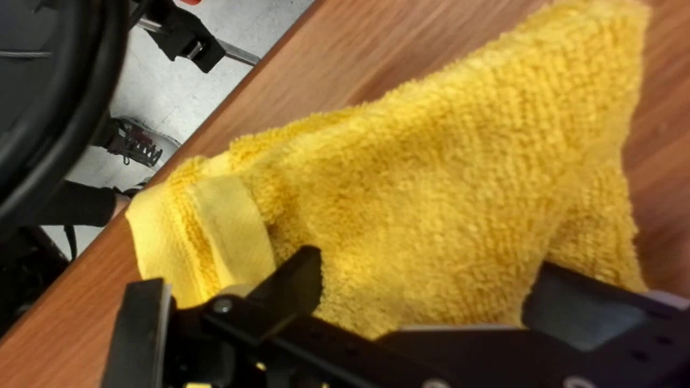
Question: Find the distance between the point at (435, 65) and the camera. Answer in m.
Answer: Estimated at 0.128 m.

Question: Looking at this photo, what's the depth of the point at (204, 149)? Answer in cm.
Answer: 15.2 cm or so.

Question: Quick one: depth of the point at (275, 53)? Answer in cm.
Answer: That's 13.9 cm.

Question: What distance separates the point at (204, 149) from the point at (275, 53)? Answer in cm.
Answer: Estimated: 4.6 cm.

